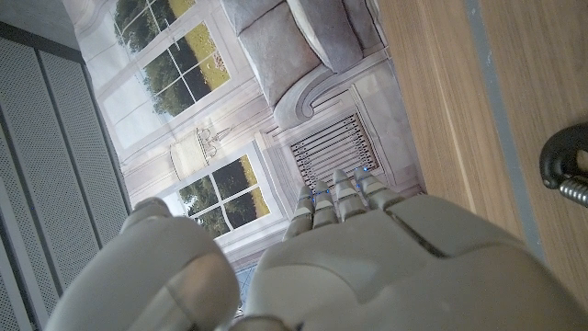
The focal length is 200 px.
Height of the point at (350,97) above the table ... 0.111 m
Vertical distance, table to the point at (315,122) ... 0.208 m
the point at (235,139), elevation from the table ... 0.434 m
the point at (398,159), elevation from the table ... 0.040 m
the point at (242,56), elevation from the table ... 0.348 m
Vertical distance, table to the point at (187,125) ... 0.573 m
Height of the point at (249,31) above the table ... 0.308 m
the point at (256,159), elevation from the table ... 0.389 m
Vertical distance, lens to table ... 0.176 m
